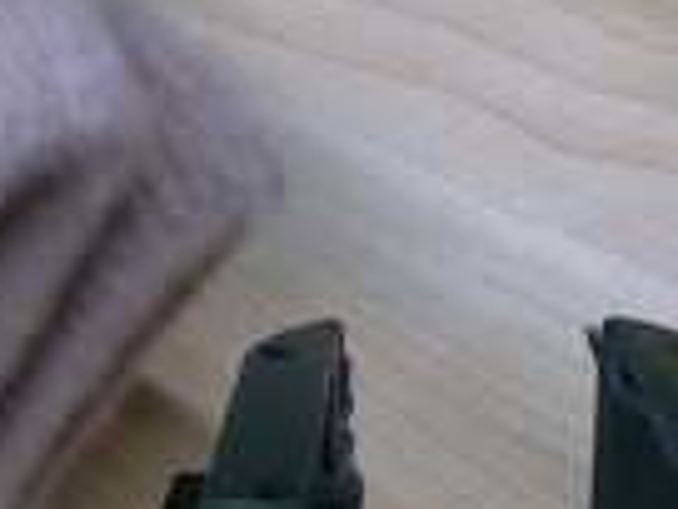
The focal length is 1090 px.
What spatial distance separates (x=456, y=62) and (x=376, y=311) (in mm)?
55

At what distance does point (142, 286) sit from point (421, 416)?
57 millimetres

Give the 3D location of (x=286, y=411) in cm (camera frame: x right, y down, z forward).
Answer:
(-0.4, 1.2, 8.5)

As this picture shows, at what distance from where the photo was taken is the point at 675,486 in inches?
2.96

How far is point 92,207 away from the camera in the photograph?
13.4 cm

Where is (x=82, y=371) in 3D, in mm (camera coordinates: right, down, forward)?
(-35, 16, 149)

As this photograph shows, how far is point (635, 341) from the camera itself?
3.73 inches

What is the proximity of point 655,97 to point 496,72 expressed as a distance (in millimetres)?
30

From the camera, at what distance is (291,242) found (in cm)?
20.0

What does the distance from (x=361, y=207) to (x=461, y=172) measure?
0.064 feet

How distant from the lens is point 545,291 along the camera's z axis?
0.185m

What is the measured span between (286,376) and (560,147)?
12.0 cm

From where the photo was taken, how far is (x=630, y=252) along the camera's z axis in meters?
0.186

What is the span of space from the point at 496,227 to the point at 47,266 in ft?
0.283

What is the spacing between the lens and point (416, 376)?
0.598 ft

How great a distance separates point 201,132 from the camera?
0.480ft

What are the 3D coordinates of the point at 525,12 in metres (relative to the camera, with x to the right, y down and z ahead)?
(0.037, -0.047, 0.215)

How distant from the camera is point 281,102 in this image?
0.216 meters

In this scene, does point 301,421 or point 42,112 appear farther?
point 42,112
